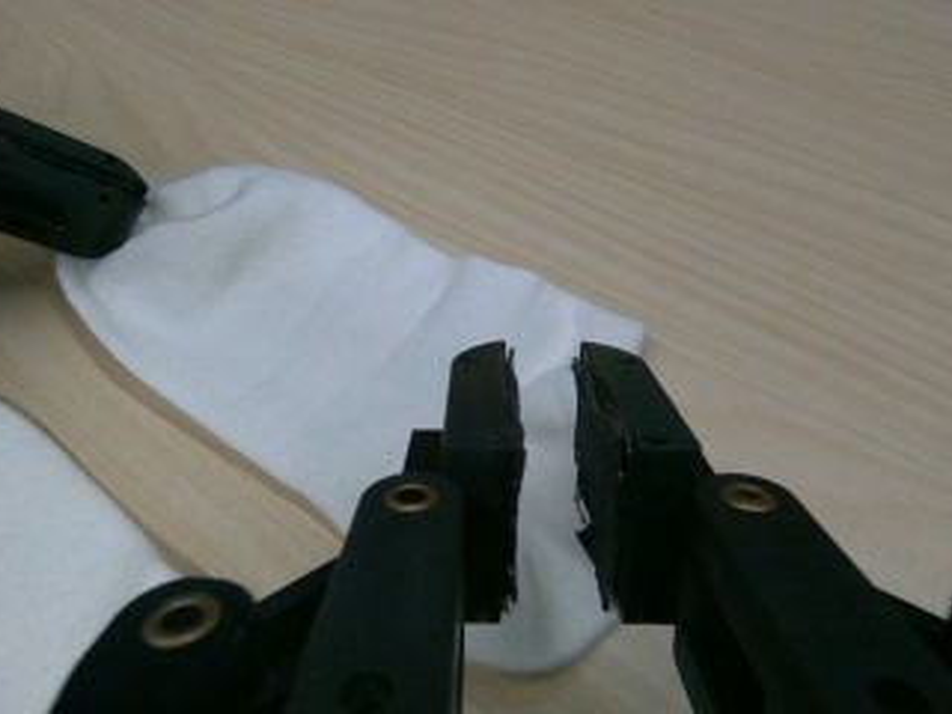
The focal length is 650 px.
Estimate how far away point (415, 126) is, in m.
0.230
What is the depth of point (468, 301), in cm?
17.5
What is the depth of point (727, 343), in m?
0.174
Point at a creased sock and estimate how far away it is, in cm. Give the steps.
Location: (275, 304)
Edges: (295, 489), (487, 262)
Size in pixels = √((487 - 295)² + (489 - 262)²) = 297 px
Physical size ≈ 7.9 cm
Distance from the camera = focal length · physical size / size in pixels = 650 · 7.9 / 297 = 17.3 cm
